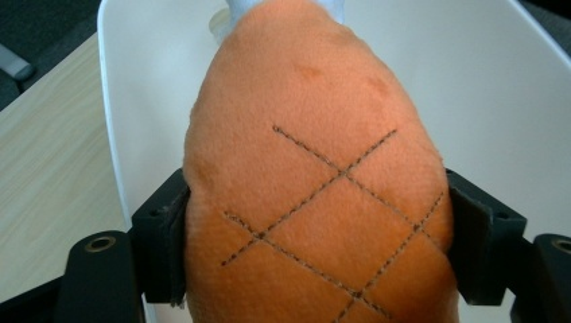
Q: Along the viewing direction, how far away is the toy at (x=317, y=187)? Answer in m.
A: About 0.064 m from the camera.
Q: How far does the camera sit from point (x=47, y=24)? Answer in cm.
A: The depth is 116.1 cm.
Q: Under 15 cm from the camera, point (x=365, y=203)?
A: Yes
